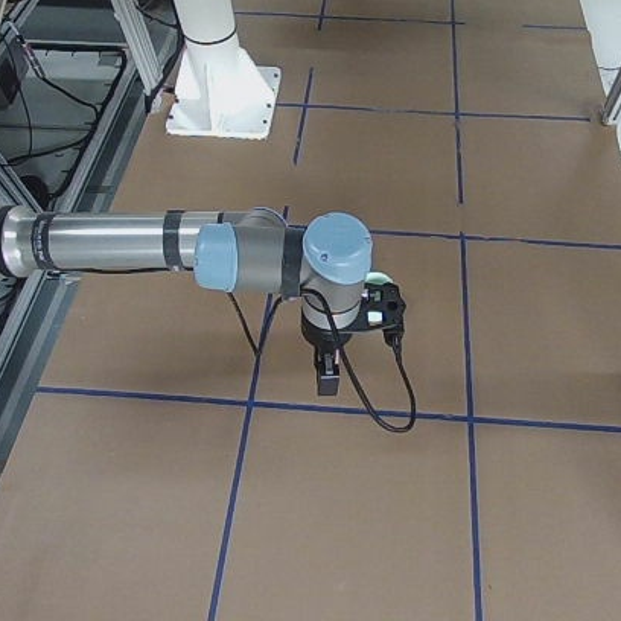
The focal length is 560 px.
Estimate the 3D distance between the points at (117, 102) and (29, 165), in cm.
49.4
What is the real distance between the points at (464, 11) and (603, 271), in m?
0.969
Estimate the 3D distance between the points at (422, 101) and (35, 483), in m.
1.198
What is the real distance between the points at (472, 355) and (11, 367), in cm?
163.3
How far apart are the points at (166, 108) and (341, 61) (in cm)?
49.9
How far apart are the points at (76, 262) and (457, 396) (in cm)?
67.5
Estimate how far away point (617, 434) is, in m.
0.991
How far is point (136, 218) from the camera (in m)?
0.734
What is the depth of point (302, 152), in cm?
138.7
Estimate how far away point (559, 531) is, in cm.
90.3
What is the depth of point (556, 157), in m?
1.378
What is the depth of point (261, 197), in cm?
130.6
